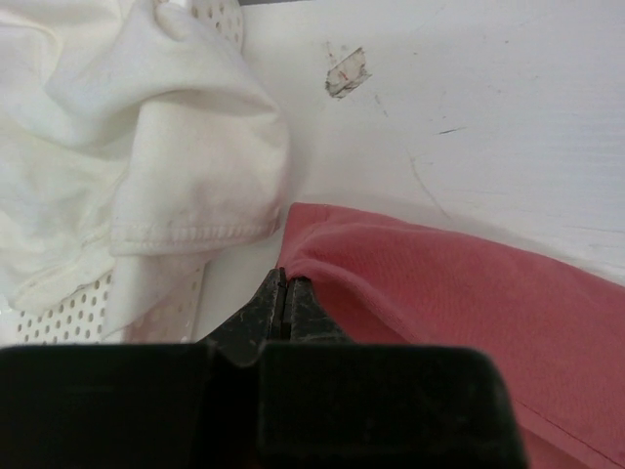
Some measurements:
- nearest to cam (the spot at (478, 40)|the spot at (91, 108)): The spot at (91, 108)
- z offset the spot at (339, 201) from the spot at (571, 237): 4.4 centimeters
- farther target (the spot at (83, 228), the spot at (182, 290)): The spot at (83, 228)
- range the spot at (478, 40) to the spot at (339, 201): 11.4 centimeters
